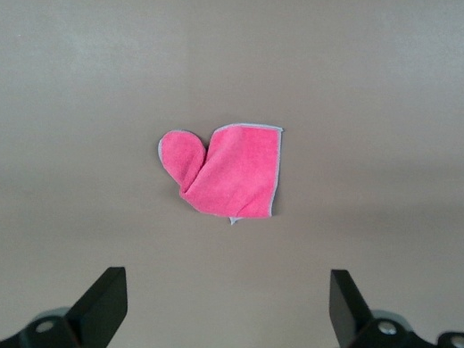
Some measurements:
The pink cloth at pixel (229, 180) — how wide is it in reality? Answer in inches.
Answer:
6.8 inches
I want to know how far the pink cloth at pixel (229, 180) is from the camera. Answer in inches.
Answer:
21.4 inches
